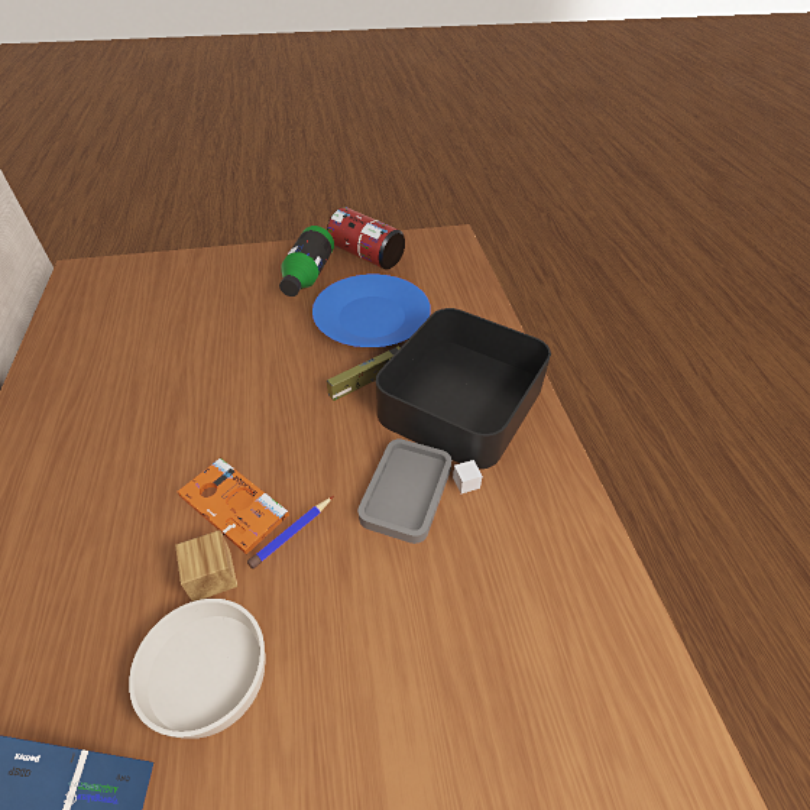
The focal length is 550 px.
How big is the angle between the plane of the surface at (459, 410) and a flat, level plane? 0°
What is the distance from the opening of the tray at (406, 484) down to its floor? 0.4 in
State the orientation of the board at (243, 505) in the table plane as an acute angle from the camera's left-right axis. 39°
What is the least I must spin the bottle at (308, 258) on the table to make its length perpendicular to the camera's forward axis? 77°
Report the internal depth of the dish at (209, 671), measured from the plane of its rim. 0.9 in
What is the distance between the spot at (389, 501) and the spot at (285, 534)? 4.5 in
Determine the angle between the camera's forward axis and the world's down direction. 42°
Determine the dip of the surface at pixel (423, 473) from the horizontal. 0°
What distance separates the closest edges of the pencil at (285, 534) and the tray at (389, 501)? 1.3 in
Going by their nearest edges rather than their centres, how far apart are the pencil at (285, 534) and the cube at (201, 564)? 0.5 in
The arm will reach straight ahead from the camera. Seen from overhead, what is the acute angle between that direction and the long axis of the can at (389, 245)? 52°
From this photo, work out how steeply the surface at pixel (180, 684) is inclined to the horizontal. 0°
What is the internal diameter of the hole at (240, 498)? 1.2 in
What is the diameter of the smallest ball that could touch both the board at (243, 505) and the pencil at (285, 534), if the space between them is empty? 0.4 in
